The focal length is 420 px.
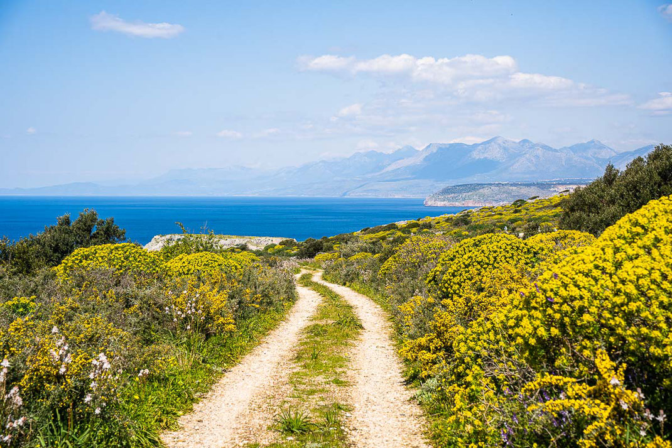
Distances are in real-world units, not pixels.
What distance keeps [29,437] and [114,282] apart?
8232mm

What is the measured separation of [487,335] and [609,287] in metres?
2.23

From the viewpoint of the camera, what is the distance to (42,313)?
348 inches

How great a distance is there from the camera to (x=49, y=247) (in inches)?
1008

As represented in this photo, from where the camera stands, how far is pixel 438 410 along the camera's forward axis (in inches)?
281

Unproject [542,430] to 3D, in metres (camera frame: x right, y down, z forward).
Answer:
(2.26, 2.26, 4.58)

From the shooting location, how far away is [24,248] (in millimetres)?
22078

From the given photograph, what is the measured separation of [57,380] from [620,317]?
6.54 metres

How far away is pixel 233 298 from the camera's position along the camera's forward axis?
543 inches

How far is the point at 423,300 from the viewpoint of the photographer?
11.4m

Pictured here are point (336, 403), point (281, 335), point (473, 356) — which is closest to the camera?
point (473, 356)

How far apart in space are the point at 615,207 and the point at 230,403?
2068 cm

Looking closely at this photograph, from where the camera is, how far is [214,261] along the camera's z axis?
48.3ft

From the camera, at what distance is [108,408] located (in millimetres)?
5691

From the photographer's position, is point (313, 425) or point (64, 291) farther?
point (64, 291)

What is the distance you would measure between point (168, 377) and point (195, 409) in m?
1.07

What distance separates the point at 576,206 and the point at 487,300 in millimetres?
21000

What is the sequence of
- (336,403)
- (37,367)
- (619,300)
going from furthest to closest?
(336,403) > (37,367) > (619,300)

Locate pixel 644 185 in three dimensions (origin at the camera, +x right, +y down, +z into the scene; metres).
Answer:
(15.30, -1.90, 20.70)

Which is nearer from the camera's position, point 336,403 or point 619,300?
point 619,300

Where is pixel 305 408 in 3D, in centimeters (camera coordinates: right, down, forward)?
(-55, 334, 754)

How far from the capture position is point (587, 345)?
14.6 ft

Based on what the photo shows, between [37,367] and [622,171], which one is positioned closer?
[37,367]
